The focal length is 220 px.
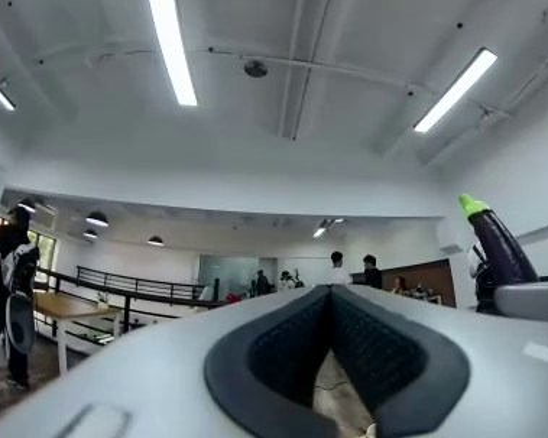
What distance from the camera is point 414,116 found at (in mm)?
2777

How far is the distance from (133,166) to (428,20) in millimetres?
4552

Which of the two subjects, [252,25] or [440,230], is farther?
[440,230]

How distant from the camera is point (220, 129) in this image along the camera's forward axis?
141.02 inches

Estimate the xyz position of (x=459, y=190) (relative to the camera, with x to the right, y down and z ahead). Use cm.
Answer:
(335.8, -43.0, 307.1)

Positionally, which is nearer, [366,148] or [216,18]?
[216,18]

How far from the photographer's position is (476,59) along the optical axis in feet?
3.614

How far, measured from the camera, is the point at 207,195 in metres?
3.295

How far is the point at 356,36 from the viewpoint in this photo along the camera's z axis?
181.3cm

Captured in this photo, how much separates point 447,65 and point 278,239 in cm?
542.8

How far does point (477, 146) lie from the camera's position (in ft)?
8.417

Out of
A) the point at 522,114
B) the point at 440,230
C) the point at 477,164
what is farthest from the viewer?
the point at 440,230

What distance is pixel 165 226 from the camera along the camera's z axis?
6.622 m

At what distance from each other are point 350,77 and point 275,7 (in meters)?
1.282

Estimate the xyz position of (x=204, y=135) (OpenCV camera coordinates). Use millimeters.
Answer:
(-1206, -1357, 3550)

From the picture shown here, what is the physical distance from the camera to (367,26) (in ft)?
5.435

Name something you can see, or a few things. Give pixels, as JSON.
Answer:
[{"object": "eggplant", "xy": [498, 247]}]

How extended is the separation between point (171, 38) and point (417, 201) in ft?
13.629
